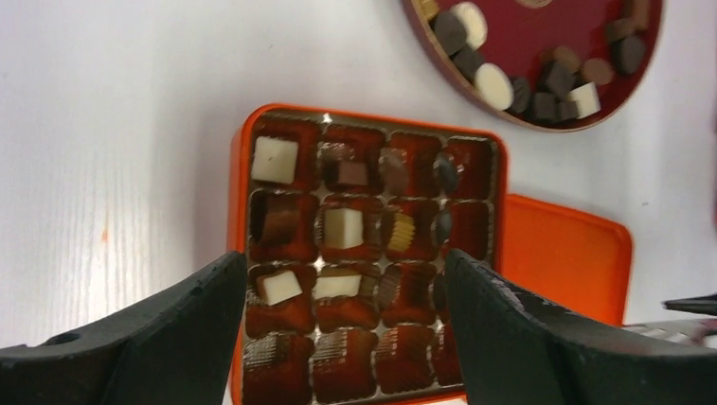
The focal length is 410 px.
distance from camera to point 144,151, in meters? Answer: around 0.246 m
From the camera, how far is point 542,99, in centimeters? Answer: around 35.3 cm
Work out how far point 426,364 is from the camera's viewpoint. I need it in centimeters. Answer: around 28.7 cm
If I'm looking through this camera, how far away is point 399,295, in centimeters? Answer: around 28.6 cm
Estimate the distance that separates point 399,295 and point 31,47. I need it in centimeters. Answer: around 26.7 cm
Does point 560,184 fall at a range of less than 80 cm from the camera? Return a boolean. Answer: true
